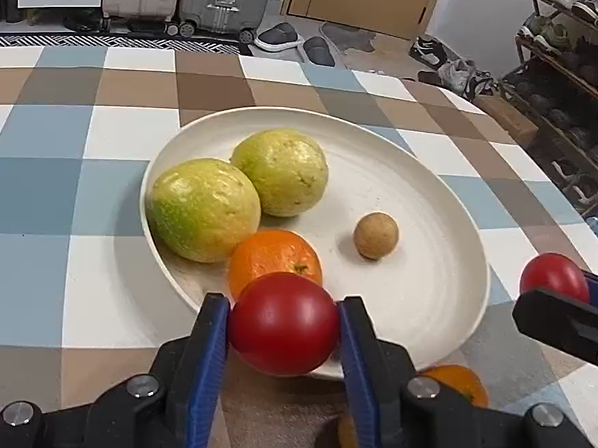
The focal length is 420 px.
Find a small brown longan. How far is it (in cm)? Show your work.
Pixel: (376, 234)
Endpoints: (355, 247), (395, 223)
Apparent size = sqrt((395 - 355)**2 + (247 - 223)**2) = 47 px
Actual size ~ 3.0 cm
Depth = focal length * actual size / apparent size = 420 * 3.0 / 47 = 26.8 cm
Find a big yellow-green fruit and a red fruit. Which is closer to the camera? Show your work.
Big yellow-green fruit: pixel (201, 203), depth ~ 20.4 cm
Red fruit: pixel (285, 320), depth ~ 11.1 cm
Depths: 11.1 < 20.4
Closer: red fruit
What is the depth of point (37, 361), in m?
0.166
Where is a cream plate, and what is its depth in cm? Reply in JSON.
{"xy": [425, 295], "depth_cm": 25.6}
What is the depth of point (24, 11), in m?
1.504
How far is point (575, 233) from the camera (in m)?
0.384
